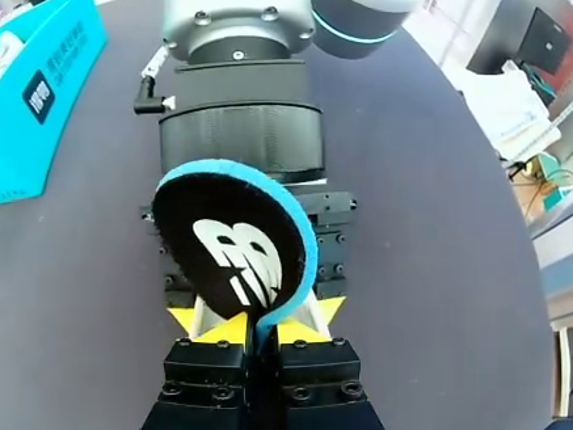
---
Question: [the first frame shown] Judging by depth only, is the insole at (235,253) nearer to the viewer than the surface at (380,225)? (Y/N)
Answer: Y

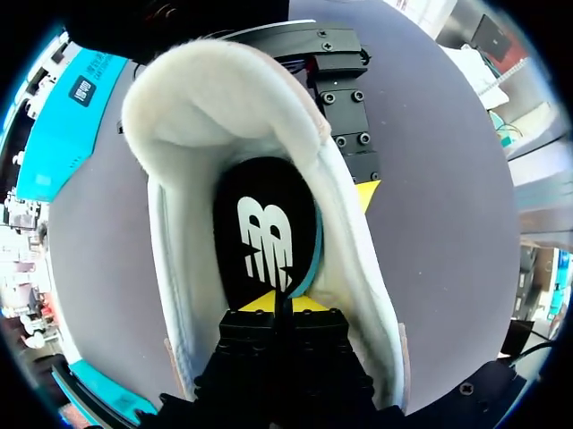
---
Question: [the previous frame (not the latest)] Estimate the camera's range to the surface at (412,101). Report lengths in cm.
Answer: Roughly 36.2 centimeters

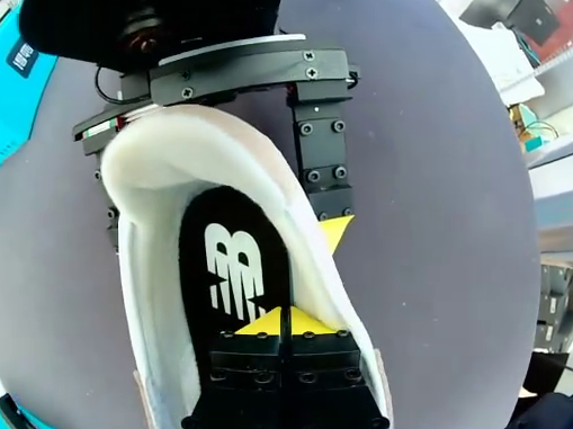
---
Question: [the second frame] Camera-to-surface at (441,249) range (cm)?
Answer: Roughly 12.8 centimeters

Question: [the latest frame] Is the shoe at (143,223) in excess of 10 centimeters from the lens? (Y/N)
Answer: N

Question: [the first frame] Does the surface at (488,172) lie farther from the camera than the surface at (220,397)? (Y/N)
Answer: Y

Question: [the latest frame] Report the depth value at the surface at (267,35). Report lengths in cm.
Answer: Roughly 7.5 centimeters

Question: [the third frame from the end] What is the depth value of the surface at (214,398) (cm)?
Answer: Roughly 6.4 centimeters

